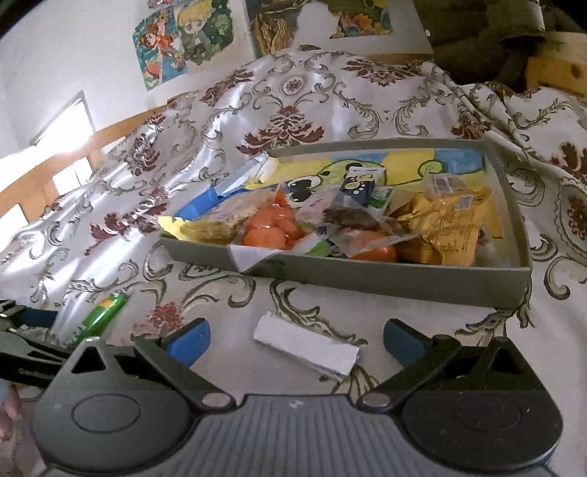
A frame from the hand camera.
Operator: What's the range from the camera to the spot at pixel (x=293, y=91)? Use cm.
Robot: 50.1
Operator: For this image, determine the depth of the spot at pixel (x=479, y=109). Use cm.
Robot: 35.5
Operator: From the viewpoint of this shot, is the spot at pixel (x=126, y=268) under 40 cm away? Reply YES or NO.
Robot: YES
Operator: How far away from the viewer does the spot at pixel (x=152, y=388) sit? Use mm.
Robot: 54
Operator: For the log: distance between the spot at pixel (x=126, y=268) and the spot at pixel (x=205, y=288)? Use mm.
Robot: 137
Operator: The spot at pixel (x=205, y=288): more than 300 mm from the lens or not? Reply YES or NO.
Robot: NO
